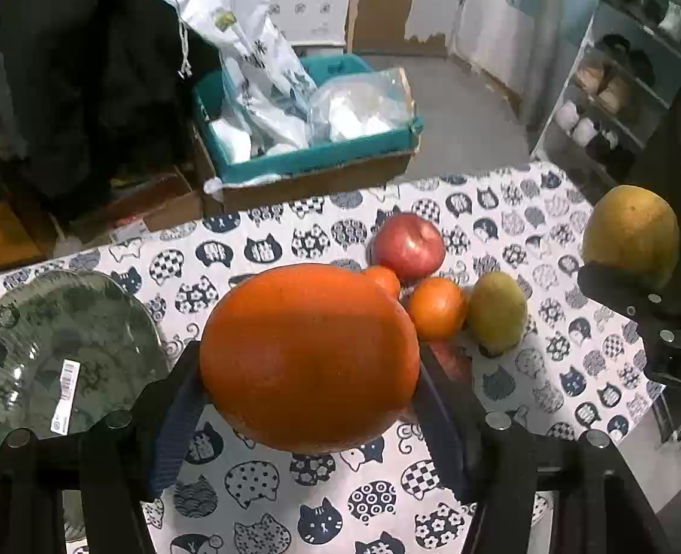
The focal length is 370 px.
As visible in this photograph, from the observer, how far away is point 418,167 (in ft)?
3.60

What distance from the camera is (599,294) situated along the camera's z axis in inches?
5.84

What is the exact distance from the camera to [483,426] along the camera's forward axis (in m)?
0.08

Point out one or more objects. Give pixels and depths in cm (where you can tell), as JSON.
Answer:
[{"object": "teal box", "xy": [309, 159], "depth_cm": 52.2}, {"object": "shoe rack", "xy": [626, 87]}, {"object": "green-yellow fruit", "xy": [497, 311], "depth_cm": 32.9}, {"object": "green glass plate", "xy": [28, 326]}, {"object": "cat-print tablecloth", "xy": [309, 518], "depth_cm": 23.2}, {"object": "red apple", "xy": [408, 246], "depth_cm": 34.4}]

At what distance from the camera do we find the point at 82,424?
25.4 centimetres

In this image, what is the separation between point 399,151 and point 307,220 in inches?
11.47

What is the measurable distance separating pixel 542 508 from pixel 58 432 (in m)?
0.46

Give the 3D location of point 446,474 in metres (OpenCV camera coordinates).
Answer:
(0.026, 0.047, 0.076)

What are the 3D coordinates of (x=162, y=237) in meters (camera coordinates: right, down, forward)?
(-0.185, -0.040, 0.349)

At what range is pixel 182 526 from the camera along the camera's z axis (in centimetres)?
22.3

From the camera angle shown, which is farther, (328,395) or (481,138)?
(481,138)

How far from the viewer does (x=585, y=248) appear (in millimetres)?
168

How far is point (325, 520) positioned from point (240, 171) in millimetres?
433

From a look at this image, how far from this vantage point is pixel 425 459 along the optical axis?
0.951 ft

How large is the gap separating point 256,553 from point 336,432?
0.21 metres

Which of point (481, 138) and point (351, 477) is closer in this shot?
point (351, 477)

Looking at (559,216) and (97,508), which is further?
(559,216)

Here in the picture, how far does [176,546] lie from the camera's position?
0.700ft
